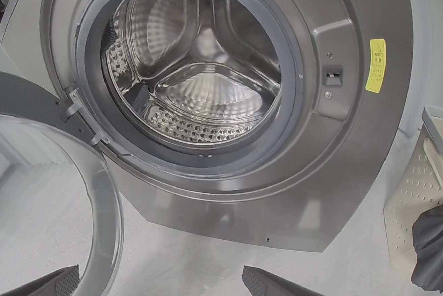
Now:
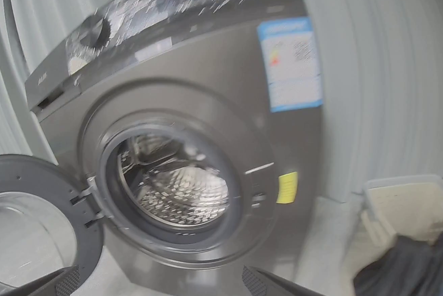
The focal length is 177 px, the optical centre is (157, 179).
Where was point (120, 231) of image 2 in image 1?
[123, 159]
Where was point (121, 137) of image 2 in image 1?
[97, 6]
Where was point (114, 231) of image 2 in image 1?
[116, 161]
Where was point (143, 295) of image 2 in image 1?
[162, 235]
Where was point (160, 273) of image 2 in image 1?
[181, 208]
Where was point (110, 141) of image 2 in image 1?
[82, 20]
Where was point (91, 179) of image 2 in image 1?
[74, 92]
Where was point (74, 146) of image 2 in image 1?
[43, 53]
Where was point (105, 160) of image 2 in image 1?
[82, 55]
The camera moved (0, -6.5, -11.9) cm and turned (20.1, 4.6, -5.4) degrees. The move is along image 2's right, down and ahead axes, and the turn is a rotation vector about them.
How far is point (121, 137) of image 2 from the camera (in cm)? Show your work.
Match in image 1: (97, 6)
Lens distortion: too large to triangulate
Estimated depth ≈ 31.5 cm
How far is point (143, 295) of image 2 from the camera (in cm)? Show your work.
Match in image 1: (162, 235)
Lens distortion: too large to triangulate
Estimated depth ≈ 63.7 cm
